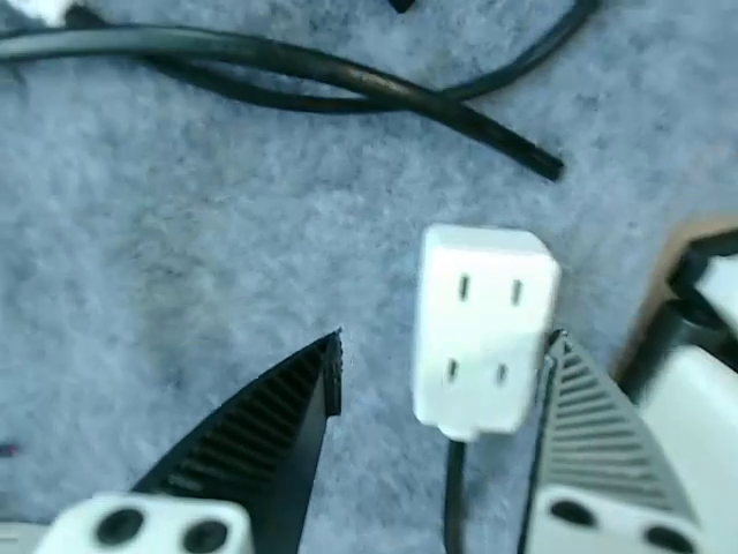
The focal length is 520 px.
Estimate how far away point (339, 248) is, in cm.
13.3
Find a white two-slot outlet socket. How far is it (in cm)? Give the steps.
Pixel: (484, 330)
Edges: (415, 330), (540, 339)
Span in the image = sqrt((540 - 415)**2 + (339 - 330)**2) = 125 px
Real span ~ 2.8 cm
Depth = focal length * real span / span in the image = 520 * 2.8 / 125 = 11.6 cm
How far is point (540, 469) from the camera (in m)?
0.085
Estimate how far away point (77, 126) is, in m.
0.117
